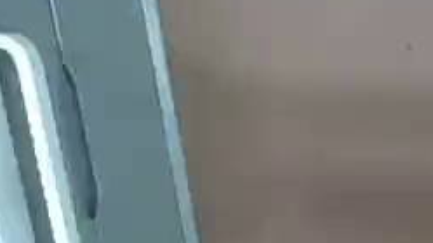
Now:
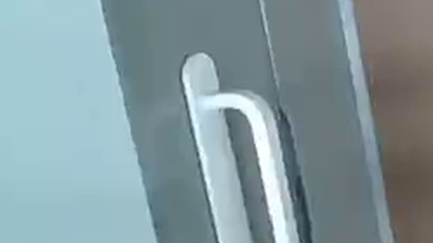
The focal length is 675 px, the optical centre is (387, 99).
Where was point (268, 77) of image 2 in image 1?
[50, 36]
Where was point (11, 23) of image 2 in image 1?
out of view
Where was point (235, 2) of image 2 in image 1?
out of view
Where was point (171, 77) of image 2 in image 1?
out of view
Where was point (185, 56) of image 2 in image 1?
out of view
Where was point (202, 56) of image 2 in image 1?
out of view
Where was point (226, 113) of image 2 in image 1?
out of view
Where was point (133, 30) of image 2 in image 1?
out of view
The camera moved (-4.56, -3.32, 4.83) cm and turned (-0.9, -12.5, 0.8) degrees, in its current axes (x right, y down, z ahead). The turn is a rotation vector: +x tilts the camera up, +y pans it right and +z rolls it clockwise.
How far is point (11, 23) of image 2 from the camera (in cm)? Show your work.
In image 1: out of view, so can't triangulate
Estimated depth: about 27.2 cm
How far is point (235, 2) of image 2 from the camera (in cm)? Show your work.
In image 1: out of view, so can't triangulate
Estimated depth: about 38.6 cm
